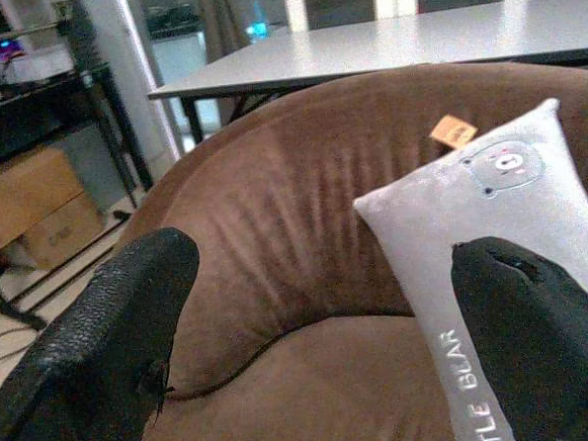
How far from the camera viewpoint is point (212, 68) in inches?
43.35

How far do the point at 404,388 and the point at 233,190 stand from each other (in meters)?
0.371

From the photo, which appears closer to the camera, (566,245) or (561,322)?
(561,322)

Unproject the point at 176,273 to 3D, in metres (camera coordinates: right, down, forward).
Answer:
(-0.025, 0.011, 0.088)

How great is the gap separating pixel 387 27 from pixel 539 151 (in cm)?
76.8

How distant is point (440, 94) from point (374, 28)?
61.9cm

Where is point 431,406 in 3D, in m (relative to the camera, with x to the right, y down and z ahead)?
(0.176, 0.237, 0.527)

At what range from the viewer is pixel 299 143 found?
2.156 feet

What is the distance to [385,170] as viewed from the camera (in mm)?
628

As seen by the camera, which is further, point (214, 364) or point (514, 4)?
point (514, 4)

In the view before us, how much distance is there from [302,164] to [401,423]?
38.8 cm

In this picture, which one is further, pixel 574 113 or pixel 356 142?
pixel 356 142

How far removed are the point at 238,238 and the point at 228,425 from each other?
0.262 meters

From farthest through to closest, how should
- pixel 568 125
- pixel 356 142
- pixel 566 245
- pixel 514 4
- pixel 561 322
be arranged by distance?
1. pixel 514 4
2. pixel 356 142
3. pixel 568 125
4. pixel 566 245
5. pixel 561 322

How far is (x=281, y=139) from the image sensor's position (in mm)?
662

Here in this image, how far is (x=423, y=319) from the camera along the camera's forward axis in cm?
48.7

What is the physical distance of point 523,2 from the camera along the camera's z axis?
1038 millimetres

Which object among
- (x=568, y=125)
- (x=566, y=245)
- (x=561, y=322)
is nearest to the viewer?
(x=561, y=322)

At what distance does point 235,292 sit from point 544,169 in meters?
0.437

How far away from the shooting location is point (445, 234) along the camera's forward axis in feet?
1.558

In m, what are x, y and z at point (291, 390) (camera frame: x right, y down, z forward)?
(-0.003, 0.245, 0.592)

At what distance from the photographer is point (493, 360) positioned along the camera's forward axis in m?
0.083

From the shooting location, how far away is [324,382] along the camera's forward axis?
23.32 inches
